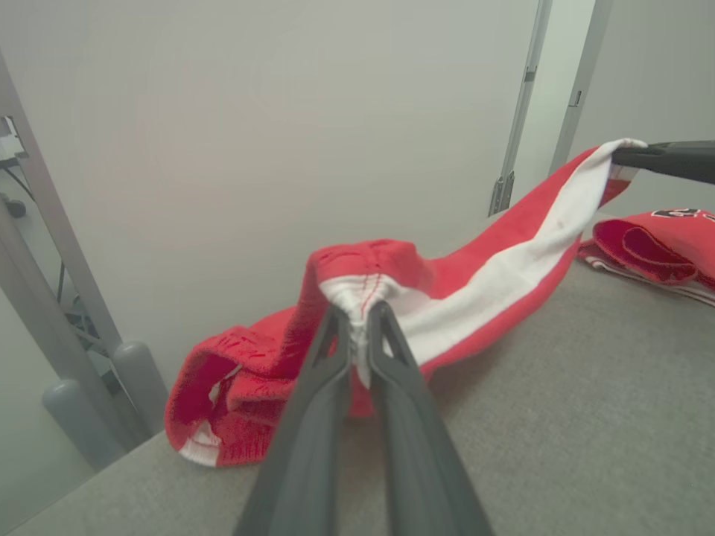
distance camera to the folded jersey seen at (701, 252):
286 millimetres.
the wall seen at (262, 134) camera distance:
478 millimetres.
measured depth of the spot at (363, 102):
580 millimetres.
